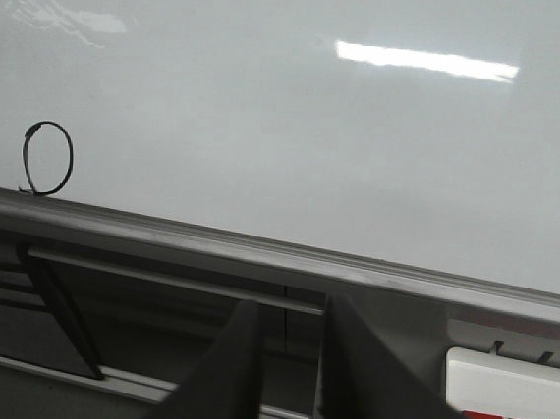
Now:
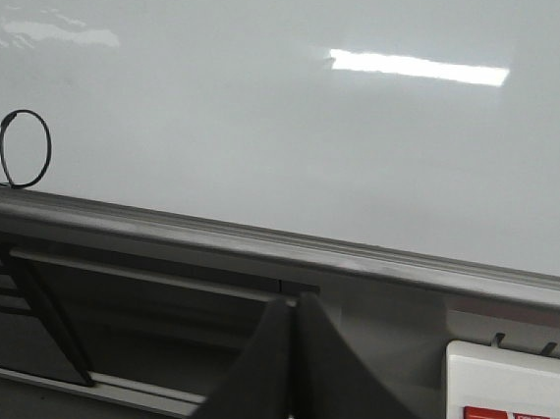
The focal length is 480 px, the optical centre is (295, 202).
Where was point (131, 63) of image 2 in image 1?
[150, 80]
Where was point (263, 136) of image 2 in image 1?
[276, 153]
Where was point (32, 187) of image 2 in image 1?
[54, 195]
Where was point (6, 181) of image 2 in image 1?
[29, 188]
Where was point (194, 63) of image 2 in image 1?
[211, 82]
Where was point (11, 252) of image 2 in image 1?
[29, 252]
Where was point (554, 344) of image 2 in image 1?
[551, 354]
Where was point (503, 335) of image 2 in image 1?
[501, 343]
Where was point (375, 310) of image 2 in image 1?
[379, 317]
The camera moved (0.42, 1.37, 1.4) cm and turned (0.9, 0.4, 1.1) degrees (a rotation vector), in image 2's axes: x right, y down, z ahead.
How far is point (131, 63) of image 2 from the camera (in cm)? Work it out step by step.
Same point in image 1: (150, 80)
Lens distortion: small
With the camera's turn undone = (150, 80) rotated by (-0.9, -0.4, -1.1) degrees = (145, 91)
Shift in y = 91 - 63 = 28 px
Pixels from centre = 91 - 202 = -111 px
Depth = (focal length * move down - pixels from centre * move ahead) / shift = (480 * 1.37 - (-111) * 1.4) / 28 = (657.6 - (-155.4)) / 28 = 813 / 28 = 29.0 cm
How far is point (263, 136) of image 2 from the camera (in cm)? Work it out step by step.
Same point in image 1: (276, 153)
Lens distortion: small
With the camera's turn undone = (276, 153) rotated by (-0.9, -0.4, -1.1) degrees = (272, 161)
Shift in y = 161 - 136 = 25 px
Pixels from centre = 161 - 202 = -41 px
Depth = (focal length * move down - pixels from centre * move ahead) / shift = (480 * 1.37 - (-41) * 1.4) / 25 = (657.6 - (-57.4)) / 25 = 715 / 25 = 28.6 cm
